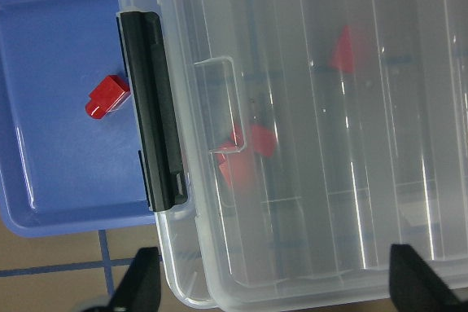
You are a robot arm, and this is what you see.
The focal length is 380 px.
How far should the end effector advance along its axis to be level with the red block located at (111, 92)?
12.3 in

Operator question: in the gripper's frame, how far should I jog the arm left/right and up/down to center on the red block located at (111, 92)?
6.9 in to the left, then 2.1 in up

